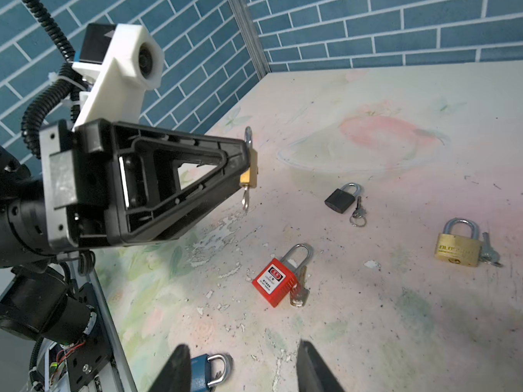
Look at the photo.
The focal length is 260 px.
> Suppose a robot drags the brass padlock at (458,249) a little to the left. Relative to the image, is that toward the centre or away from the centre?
toward the centre
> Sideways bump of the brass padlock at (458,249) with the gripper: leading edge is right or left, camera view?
right
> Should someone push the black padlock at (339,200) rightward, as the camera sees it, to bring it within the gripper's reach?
no
